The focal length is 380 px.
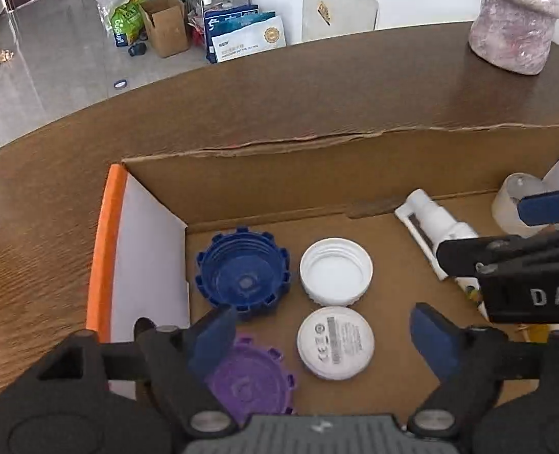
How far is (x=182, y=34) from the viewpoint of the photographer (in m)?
1.804

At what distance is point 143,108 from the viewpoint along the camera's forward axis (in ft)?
1.132

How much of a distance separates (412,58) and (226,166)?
0.303 m

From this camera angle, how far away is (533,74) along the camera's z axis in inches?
15.28

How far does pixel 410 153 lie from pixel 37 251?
27.7 centimetres

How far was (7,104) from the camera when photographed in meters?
1.803

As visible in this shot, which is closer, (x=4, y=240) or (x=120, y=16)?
(x=4, y=240)

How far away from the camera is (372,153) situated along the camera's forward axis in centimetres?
22.3

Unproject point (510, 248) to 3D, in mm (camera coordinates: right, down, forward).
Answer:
(87, 9, 126)

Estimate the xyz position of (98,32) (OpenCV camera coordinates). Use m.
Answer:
(-1.327, -1.348, 2.248)

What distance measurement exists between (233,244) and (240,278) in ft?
0.070

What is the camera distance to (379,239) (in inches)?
9.64

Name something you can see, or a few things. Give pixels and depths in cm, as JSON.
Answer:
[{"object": "cardboard box", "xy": [275, 193], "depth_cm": 23.9}]

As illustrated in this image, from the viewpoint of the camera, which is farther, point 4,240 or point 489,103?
point 489,103

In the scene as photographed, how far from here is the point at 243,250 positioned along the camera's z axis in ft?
0.725

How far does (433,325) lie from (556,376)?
51 mm

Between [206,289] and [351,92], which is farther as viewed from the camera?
[351,92]

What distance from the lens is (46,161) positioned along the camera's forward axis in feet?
1.011
